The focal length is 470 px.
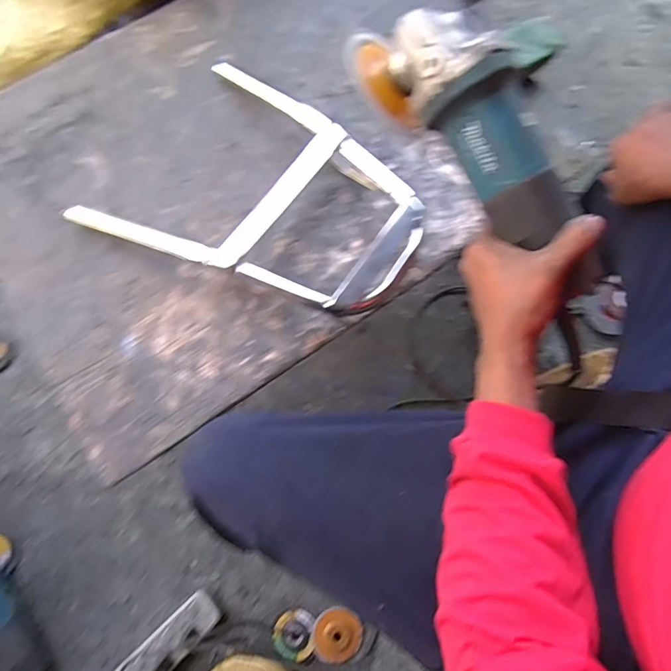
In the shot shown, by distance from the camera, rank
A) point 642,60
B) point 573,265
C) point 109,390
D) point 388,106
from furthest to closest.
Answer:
point 642,60, point 109,390, point 388,106, point 573,265

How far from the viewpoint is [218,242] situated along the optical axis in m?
0.59

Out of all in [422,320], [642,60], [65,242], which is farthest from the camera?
[642,60]

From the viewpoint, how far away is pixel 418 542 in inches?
14.53

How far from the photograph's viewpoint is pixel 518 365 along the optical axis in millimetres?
352

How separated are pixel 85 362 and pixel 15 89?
0.41 metres

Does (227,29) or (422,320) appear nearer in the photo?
(227,29)

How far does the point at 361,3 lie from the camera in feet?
2.25

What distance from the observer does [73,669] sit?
2.615ft

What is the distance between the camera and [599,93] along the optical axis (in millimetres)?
1152

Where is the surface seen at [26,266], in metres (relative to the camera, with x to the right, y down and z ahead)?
(-0.378, -0.084, 0.569)

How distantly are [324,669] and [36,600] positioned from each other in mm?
527

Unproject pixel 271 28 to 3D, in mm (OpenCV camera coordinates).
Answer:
(-95, -456, 691)

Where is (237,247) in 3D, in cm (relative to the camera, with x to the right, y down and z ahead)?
(-11.3, -10.0, 53.2)

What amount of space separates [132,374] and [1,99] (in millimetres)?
443

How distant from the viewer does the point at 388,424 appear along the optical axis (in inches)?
16.51

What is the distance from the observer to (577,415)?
409 mm

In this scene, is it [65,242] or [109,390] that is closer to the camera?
[109,390]

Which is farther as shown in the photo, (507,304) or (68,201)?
(68,201)

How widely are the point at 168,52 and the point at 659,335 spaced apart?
730 millimetres

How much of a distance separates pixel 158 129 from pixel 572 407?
612 millimetres

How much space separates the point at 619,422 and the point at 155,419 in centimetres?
45.9

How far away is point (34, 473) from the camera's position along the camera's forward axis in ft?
2.96
